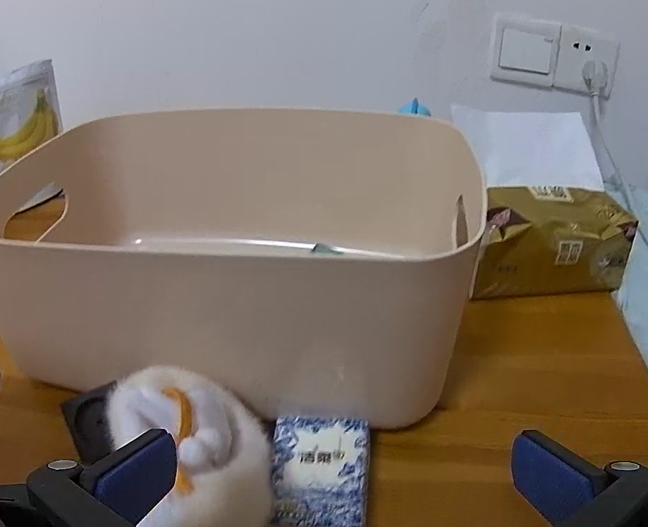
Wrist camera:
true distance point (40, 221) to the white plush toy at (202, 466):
426 mm
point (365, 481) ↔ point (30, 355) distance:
206 mm
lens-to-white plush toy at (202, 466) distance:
189 mm
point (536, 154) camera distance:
403 mm
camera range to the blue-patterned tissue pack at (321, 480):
224 mm
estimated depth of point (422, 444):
266 mm
